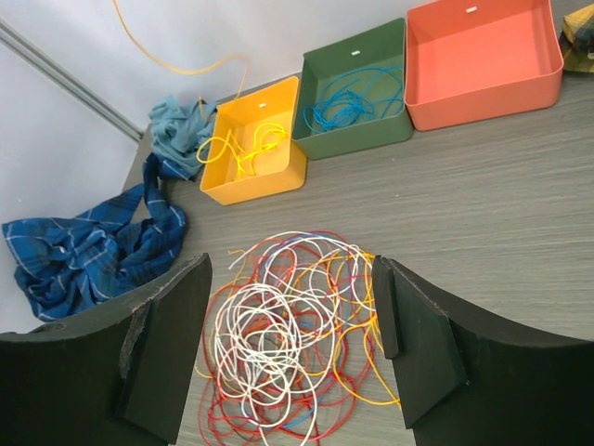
The estimated depth of the surface at (85, 168) from the camera is 88.3 centimeters.
Of the surface at (472, 269) and the surface at (7, 269), the camera is farther from the surface at (7, 269).
Relative to the camera, the surface at (561, 268) sits at a depth of 37.5 centimeters.
Measured from the camera, the surface at (23, 211) is 76.0 centimeters away.
In camera coordinates, the surface at (422, 81) has a depth of 57.2 centimeters.
In this image, the depth of the surface at (68, 258) is roughly 68.3 centimeters.
